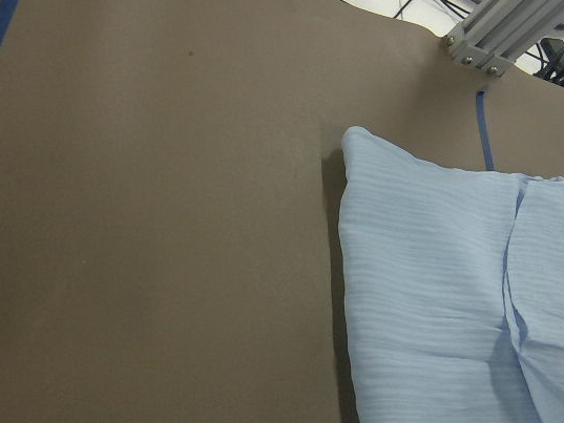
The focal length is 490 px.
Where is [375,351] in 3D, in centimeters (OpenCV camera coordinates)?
(5.9, 8.9, 31.2)

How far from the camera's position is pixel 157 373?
26.0 cm

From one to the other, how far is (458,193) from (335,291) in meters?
0.152

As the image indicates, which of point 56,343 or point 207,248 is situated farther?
point 207,248

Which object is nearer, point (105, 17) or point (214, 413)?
point (214, 413)

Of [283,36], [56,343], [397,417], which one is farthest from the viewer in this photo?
[283,36]

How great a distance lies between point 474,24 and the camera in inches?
17.76

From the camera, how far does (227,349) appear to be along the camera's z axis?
0.917 ft

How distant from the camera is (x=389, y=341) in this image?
0.318 metres

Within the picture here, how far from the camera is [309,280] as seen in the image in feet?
1.042

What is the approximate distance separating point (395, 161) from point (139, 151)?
197 mm

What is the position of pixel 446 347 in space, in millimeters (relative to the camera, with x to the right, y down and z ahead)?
(113, 93, 334)

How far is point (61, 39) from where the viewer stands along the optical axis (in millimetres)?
320

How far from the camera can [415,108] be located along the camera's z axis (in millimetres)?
428

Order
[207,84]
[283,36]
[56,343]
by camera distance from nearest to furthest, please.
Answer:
[56,343], [207,84], [283,36]

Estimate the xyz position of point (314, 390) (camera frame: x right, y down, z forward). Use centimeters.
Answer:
(1.9, 10.6, 28.9)

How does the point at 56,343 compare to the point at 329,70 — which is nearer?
the point at 56,343

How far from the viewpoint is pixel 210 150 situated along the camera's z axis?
330 millimetres

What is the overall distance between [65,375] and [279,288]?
0.417 feet

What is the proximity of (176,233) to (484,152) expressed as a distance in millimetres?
294

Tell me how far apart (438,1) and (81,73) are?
0.586 m

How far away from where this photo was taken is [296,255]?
12.67 inches

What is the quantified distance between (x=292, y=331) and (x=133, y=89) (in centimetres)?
18.9
